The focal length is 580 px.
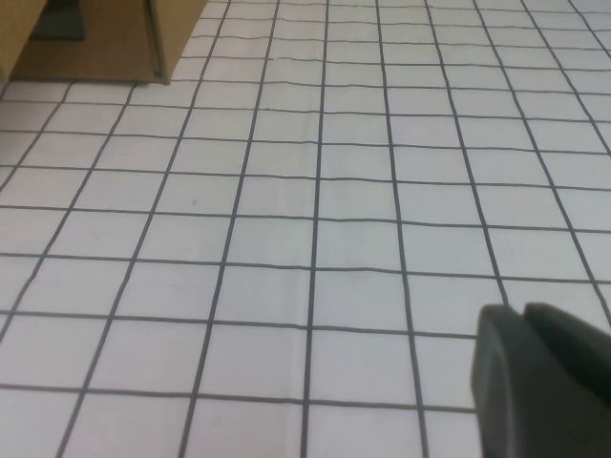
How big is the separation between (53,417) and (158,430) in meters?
0.045

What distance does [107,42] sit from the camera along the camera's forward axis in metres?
0.420

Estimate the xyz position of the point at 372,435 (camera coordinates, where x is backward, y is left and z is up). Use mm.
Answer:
(-236, -30, -82)

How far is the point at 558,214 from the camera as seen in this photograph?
1.107ft

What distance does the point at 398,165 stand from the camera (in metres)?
0.372

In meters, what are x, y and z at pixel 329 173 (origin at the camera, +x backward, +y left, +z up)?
(-0.365, -0.020, 0.040)

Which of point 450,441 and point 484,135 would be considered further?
point 484,135

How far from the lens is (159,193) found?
35.1 cm

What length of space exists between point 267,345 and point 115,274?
0.304ft

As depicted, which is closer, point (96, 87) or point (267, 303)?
point (267, 303)

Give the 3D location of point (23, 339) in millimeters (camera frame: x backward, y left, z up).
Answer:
(-271, 128, -48)

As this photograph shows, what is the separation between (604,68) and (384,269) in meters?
0.305

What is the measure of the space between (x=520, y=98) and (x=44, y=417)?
14.83 inches

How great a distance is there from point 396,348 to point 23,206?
0.229m

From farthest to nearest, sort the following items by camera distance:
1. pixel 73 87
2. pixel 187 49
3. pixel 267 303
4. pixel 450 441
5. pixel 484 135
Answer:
pixel 187 49
pixel 73 87
pixel 484 135
pixel 267 303
pixel 450 441

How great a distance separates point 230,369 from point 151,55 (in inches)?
10.50

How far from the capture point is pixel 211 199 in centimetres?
34.6

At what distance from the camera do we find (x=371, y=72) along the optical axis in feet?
1.520

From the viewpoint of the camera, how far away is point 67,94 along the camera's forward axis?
17.10 inches

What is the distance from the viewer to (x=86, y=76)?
0.441 meters

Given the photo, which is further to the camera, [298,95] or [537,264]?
[298,95]

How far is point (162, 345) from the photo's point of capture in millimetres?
268

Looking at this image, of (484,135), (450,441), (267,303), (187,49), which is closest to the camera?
(450,441)
